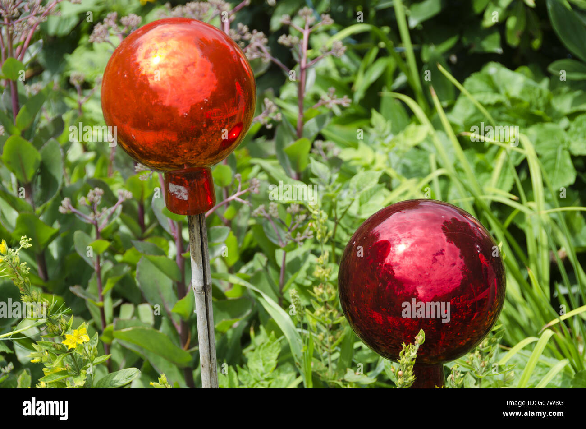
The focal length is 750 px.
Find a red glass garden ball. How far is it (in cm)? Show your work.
Location: (179, 103)
Edges: (168, 19), (194, 213)
Span in pixels = sqrt((194 - 168)^2 + (213 - 19)^2) = 196 px
Physical span ≈ 14.0 cm
Distance = focal length * physical span / span in pixels = 750 * 14.0 / 196 = 53.6 cm
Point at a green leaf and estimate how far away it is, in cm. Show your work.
Location: (276, 315)
Edges: (223, 272), (310, 377)
Span in pixels = sqrt((310 - 223)^2 + (377 - 272)^2) = 136 px
Physical span ≈ 12.7 cm
Distance = focal length * physical span / span in pixels = 750 * 12.7 / 136 = 70.0 cm
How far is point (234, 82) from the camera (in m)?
0.542
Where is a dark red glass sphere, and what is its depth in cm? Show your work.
Location: (421, 280)
Edges: (340, 268), (503, 293)
Span in pixels = sqrt((503 - 340)^2 + (293 - 268)^2) = 165 px
Physical span ≈ 11.8 cm
Distance = focal length * physical span / span in pixels = 750 * 11.8 / 165 = 53.6 cm
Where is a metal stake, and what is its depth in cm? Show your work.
Location: (203, 299)
Edges: (196, 214), (210, 388)
Span in pixels = sqrt((210 - 196)^2 + (388 - 214)^2) = 175 px
Physical span ≈ 13.7 cm
Distance = focal length * physical span / span in pixels = 750 * 13.7 / 175 = 58.7 cm
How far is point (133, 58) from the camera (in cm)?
53.2
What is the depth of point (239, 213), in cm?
92.3
